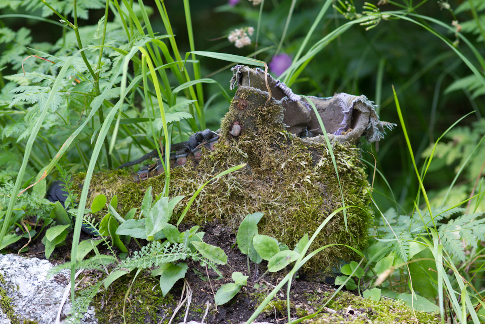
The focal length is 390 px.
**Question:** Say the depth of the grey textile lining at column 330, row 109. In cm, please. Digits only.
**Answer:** 37.7

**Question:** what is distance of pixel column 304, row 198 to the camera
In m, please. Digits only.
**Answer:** 0.342

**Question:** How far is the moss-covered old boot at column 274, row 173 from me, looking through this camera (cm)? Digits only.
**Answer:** 35.2

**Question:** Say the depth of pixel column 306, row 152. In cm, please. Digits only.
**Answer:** 35.0

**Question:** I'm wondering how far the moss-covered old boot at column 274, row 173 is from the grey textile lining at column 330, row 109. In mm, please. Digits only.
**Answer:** 86

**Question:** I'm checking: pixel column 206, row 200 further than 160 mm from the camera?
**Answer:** yes

